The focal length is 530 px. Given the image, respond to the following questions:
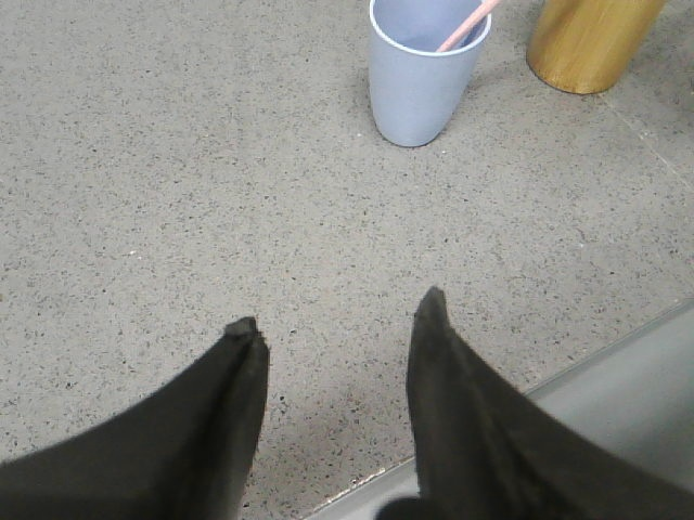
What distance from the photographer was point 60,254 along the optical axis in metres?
0.367

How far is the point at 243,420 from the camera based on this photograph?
99mm

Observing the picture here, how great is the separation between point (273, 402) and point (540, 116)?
307 millimetres

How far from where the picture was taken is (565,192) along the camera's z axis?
40.2 centimetres

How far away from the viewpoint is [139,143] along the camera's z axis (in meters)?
0.415

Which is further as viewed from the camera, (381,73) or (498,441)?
(381,73)

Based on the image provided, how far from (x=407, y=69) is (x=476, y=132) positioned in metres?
0.117

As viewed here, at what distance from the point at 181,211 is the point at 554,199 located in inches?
10.83

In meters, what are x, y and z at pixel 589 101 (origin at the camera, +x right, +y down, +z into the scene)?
(0.202, -0.113, 0.449)

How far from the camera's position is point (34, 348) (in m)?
0.334

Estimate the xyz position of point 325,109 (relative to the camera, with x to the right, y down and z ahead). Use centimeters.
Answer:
(-1.8, -10.4, 43.7)

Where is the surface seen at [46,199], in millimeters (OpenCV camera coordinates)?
(-218, -26, 388)

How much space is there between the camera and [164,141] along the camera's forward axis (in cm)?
41.7

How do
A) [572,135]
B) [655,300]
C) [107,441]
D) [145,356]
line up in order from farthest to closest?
[572,135], [655,300], [145,356], [107,441]

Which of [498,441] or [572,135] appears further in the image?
[572,135]

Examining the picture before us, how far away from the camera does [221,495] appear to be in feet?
0.287

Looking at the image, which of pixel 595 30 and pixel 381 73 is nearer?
pixel 381 73

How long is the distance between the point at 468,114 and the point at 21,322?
14.09 inches

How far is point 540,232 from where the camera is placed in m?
0.384

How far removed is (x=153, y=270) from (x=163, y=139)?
11.4 cm

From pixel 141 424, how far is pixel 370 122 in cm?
37.8

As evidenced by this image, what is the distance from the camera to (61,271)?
0.360 m

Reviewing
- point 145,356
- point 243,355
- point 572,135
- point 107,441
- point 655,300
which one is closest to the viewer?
point 107,441
